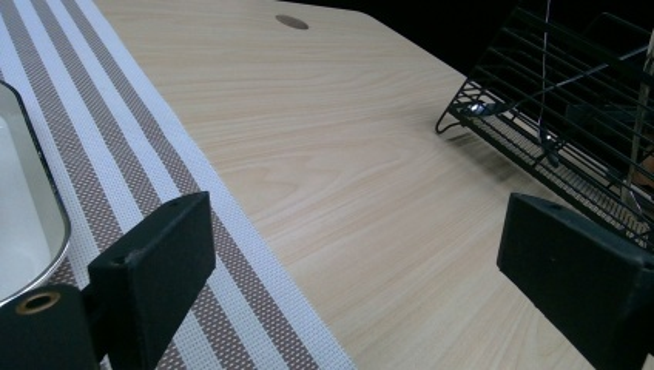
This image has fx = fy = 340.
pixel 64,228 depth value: 129 mm
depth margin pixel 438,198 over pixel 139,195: 90 mm
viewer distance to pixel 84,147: 188 mm
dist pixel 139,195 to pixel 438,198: 209 mm
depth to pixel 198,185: 194 mm
